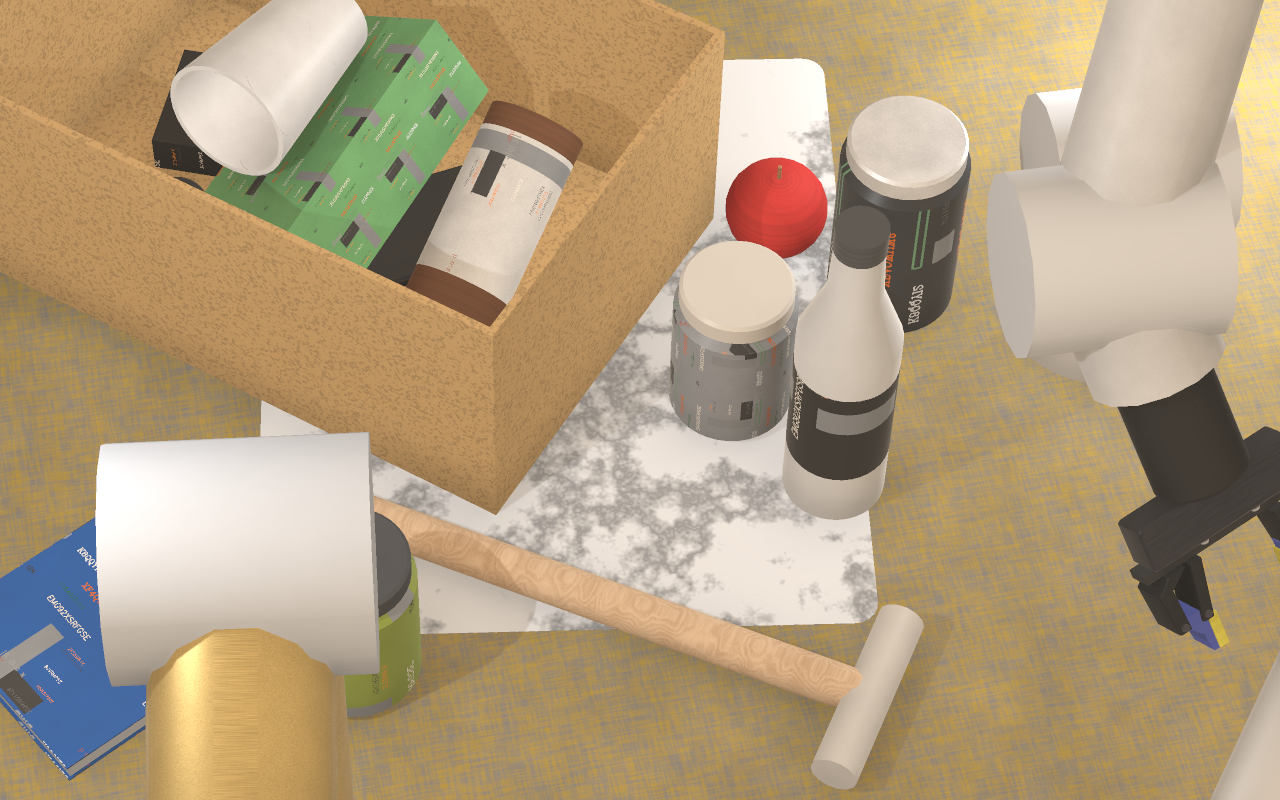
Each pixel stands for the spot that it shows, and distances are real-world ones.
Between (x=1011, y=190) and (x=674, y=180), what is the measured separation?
1.115ft

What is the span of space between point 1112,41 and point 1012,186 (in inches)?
3.45

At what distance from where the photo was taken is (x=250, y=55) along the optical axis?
6.439 feet

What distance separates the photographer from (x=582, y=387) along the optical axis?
80.44 inches

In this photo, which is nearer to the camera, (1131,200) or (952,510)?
(1131,200)

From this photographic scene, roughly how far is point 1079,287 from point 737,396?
322mm

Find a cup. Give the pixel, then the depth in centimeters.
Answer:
[267,80], 195.7 centimeters

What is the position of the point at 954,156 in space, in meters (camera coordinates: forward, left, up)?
(1.985, -0.181, 0.140)

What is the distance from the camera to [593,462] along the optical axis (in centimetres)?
202.3

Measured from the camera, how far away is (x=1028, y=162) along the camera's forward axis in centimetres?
201.7

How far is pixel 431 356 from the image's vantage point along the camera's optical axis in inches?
75.19

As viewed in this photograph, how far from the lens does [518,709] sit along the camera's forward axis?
6.303 ft

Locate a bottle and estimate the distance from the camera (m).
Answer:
[496,212], 2.013 m

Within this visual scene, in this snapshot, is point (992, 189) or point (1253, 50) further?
point (1253, 50)

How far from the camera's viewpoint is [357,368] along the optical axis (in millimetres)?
1961

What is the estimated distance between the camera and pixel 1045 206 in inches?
67.82

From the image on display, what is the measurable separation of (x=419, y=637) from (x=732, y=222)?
353 millimetres

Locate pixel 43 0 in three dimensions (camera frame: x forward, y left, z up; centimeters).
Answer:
(205.1, 35.5, 23.8)

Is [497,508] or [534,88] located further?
[534,88]
